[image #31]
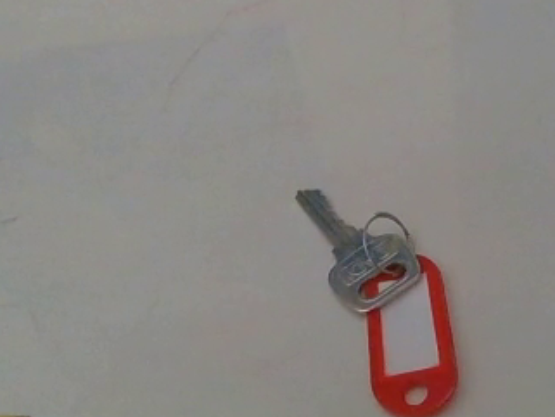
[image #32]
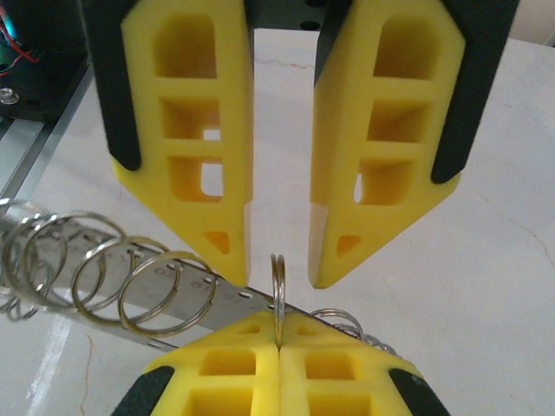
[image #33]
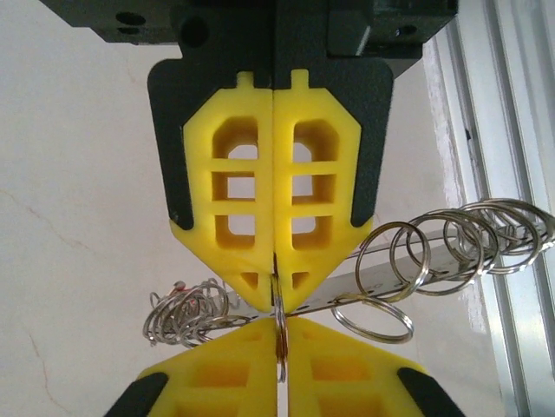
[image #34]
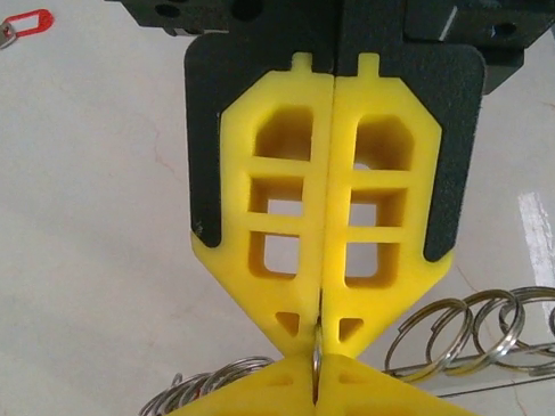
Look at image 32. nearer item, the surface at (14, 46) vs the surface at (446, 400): surface at (446, 400)
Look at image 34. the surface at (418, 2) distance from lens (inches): 2.9
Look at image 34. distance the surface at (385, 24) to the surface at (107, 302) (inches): 9.4
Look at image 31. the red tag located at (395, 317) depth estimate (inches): 7.2
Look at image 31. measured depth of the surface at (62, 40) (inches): 12.2
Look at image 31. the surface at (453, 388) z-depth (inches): 6.4
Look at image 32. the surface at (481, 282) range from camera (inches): 10.3
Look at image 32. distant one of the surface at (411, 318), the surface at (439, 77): surface at (411, 318)
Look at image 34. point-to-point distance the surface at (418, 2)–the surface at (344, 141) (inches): 1.0
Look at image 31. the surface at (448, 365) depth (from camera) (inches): 6.6
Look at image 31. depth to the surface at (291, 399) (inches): 6.9
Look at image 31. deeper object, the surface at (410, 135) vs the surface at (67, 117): surface at (67, 117)
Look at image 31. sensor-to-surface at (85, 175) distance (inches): 9.8
